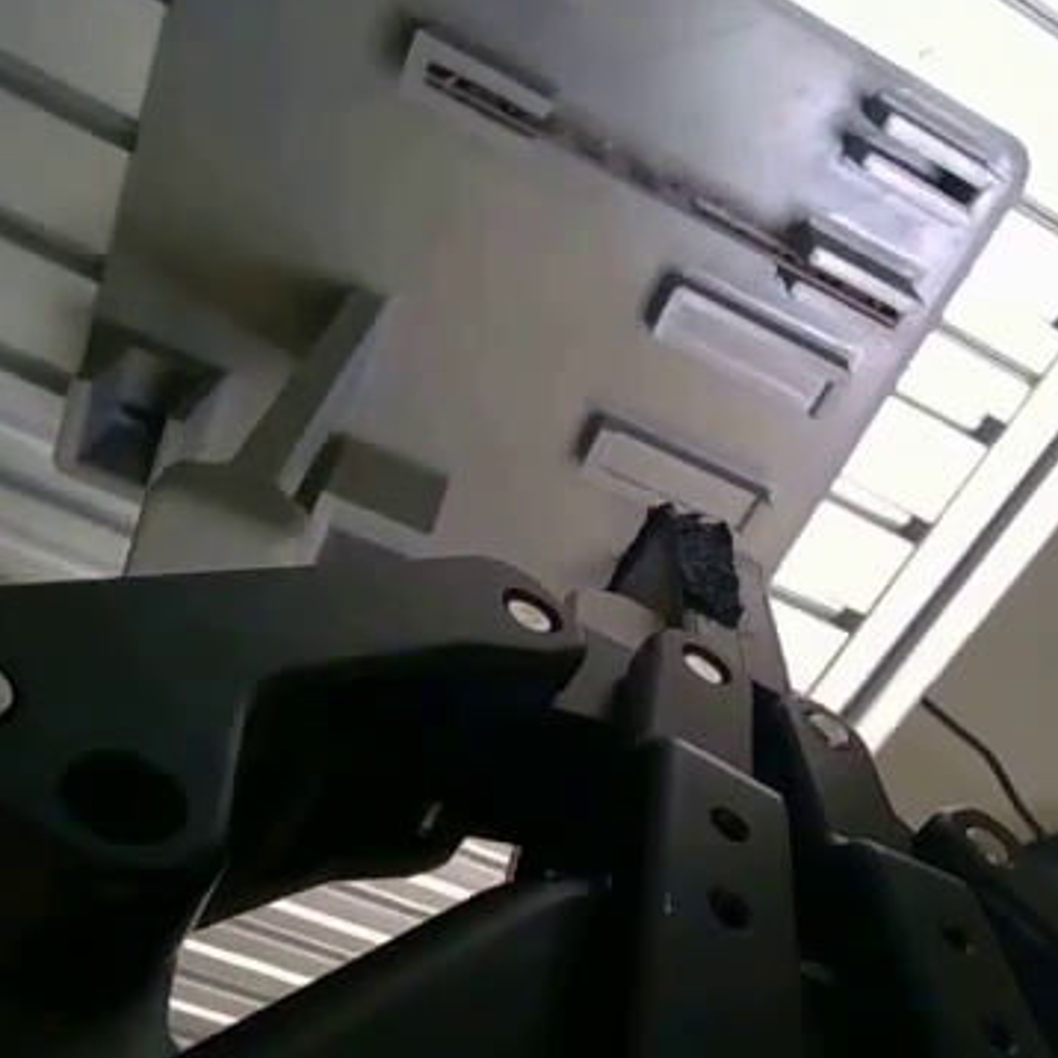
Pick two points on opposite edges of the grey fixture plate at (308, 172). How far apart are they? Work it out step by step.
True span ≈ 21.6 cm
Edge pixels: (155, 77), (895, 377)
Span in pixels = √((895 − 155)² + (377 − 77)²) = 798 px
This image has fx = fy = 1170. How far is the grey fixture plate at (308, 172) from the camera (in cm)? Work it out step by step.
Distance from the camera = focal length × true span ÷ span in pixels = 1170 × 21.6 ÷ 798 = 31.7 cm
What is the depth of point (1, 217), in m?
0.323
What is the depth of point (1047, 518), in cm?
38.0
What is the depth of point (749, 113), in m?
0.304
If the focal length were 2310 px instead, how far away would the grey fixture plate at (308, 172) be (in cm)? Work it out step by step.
Distance from the camera = focal length × true span ÷ span in pixels = 2310 × 21.6 ÷ 798 = 62.5 cm
